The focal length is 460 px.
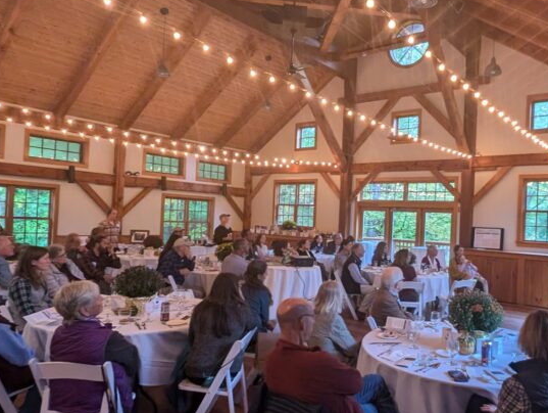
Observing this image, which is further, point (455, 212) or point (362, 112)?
point (362, 112)

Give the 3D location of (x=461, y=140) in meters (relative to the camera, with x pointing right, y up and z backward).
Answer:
(4.43, 1.54, -10.15)

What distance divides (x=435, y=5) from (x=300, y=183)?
298 inches

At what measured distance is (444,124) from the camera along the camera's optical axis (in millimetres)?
10512

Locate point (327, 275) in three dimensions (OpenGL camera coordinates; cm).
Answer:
(108, -135, -877)

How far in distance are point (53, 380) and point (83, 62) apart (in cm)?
953

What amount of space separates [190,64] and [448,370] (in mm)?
10872

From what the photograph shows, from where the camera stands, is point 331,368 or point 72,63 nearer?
point 331,368

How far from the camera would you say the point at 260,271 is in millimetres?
4703

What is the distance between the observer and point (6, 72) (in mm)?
10727

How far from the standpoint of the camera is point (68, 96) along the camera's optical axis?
37.7 ft

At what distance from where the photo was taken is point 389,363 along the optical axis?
113 inches

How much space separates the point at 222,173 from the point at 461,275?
1023 cm

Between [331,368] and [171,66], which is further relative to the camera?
[171,66]

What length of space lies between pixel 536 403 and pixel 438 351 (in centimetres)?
136

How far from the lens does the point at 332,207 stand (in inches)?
541

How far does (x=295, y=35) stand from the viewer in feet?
34.9

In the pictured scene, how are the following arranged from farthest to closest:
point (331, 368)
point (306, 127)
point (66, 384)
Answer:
point (306, 127) → point (66, 384) → point (331, 368)

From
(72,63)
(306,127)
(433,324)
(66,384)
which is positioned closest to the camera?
(66,384)

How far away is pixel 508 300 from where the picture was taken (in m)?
8.83

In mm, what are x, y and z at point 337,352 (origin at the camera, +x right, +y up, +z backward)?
(538, -1195, -3677)

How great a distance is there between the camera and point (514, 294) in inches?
344

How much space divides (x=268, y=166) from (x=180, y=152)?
9.46ft
